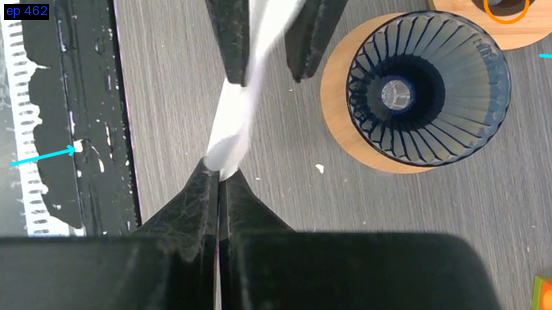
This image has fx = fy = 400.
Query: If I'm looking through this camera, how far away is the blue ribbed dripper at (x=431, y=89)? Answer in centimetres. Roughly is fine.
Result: Around 29 cm
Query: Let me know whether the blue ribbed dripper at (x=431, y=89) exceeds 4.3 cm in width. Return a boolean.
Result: True
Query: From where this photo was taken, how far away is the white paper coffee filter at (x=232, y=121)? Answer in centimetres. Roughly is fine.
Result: Around 13 cm
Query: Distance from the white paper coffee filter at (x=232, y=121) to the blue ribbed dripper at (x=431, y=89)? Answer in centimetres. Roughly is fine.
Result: Around 22 cm
